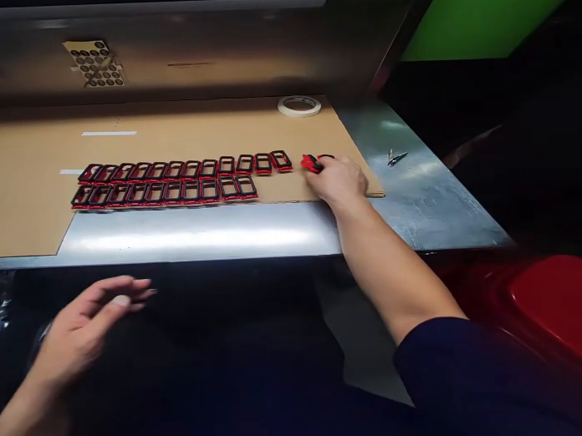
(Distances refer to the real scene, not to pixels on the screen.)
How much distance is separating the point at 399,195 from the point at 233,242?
1.053 ft

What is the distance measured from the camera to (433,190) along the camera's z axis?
545mm

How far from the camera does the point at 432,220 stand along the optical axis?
1.664ft

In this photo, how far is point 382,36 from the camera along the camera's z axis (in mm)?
539

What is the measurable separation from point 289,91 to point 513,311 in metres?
0.840

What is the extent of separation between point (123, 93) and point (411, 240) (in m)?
0.744

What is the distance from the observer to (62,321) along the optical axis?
0.244 meters

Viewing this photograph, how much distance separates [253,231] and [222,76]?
51.1cm

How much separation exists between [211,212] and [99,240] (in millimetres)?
188

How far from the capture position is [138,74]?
19.96 inches

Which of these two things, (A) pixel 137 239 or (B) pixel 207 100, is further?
(B) pixel 207 100

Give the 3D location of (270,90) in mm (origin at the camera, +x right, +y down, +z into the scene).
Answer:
(-48, -433, 625)

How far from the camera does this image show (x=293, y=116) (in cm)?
62.1

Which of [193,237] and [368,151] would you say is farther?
[368,151]

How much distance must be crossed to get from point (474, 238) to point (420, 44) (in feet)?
1.736

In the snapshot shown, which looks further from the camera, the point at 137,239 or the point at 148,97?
the point at 148,97

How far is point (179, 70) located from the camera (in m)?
0.524

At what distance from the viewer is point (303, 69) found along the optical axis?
59.4 centimetres

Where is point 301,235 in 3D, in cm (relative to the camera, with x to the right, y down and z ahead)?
(1.2, 3.5, 45.0)

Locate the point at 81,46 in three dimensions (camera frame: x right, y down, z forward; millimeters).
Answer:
(-434, -474, 405)

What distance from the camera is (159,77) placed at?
521mm
